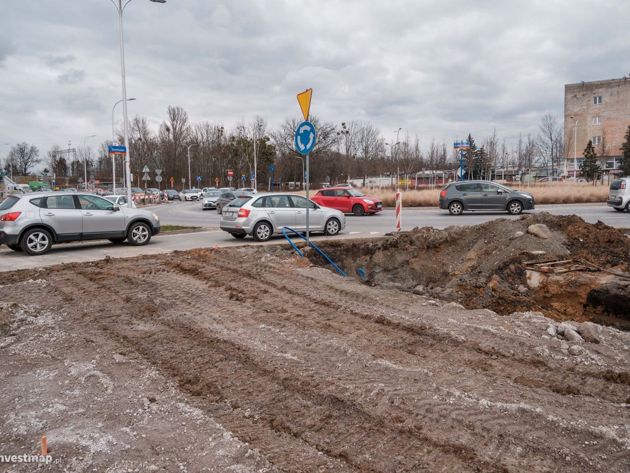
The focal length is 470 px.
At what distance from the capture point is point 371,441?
3.37 meters

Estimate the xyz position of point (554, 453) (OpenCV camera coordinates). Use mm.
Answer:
(1616, 1462, 3172)

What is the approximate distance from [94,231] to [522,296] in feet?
34.8

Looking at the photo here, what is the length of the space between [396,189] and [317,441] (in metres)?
38.6

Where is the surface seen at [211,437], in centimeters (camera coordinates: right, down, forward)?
(-76, 147, 348)

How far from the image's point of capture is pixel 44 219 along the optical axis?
469 inches

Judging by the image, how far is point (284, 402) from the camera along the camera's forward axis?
3986mm

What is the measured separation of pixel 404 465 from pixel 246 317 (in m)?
3.65

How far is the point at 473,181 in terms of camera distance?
23.5 m

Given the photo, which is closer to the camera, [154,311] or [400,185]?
[154,311]

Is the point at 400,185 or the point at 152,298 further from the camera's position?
the point at 400,185

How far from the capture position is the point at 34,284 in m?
8.16

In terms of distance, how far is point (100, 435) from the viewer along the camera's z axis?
3.55 m

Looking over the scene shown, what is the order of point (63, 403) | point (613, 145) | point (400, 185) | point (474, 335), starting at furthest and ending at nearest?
point (613, 145) → point (400, 185) → point (474, 335) → point (63, 403)

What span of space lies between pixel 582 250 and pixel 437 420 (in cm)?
844

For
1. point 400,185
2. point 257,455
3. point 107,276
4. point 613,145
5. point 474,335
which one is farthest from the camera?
point 613,145

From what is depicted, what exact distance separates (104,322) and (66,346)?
81cm

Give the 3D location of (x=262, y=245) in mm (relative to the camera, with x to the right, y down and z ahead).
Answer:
(-1436, 234, 12891)

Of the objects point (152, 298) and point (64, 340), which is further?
point (152, 298)

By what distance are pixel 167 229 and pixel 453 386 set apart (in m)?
15.8

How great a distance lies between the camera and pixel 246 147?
263 ft

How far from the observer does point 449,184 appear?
24458 mm

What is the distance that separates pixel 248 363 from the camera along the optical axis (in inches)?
190
